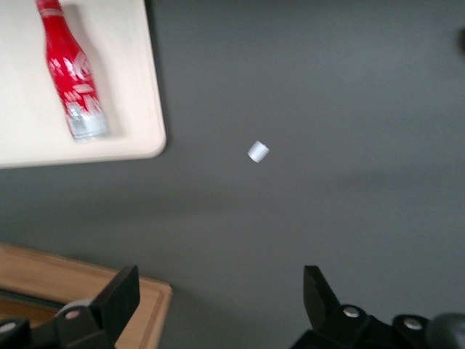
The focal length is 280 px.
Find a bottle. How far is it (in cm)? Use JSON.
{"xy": [67, 59], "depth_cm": 37.0}
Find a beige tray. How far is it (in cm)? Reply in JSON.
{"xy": [110, 28], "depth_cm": 39.7}
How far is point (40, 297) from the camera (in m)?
0.434
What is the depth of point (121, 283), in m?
0.120
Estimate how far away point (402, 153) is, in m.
0.464
